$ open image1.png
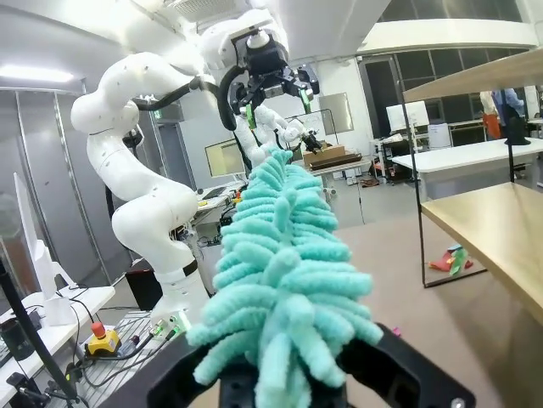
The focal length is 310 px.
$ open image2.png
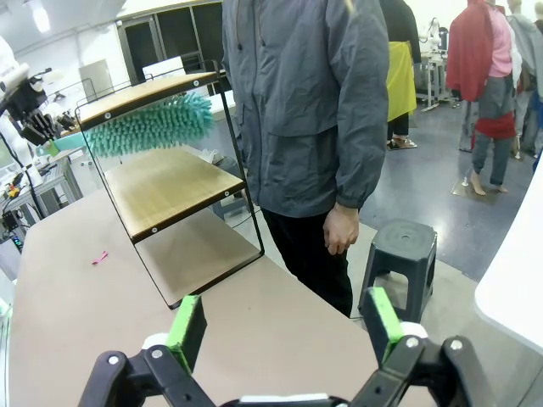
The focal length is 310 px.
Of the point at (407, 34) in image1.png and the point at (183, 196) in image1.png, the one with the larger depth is the point at (407, 34) in image1.png.
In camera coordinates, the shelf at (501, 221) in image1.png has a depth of 12.4 in.
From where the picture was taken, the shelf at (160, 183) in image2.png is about 22.4 in away.
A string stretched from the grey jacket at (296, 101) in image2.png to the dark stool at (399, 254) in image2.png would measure 31.6 in.
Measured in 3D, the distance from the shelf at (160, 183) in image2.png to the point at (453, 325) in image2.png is 50.7 in.
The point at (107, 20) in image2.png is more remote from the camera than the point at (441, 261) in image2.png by 115.2 in.
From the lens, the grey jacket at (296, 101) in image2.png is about 22.3 in away.
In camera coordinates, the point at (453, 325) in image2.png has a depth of 44.2 in.
